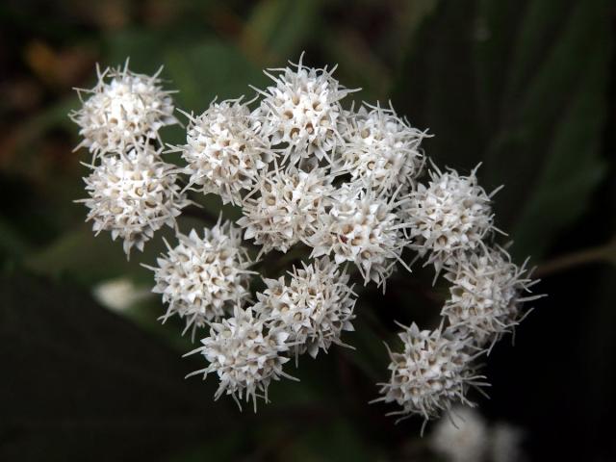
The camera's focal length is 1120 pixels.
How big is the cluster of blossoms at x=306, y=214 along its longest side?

34 mm

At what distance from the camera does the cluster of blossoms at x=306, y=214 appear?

76 mm

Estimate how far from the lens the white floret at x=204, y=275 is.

77 mm

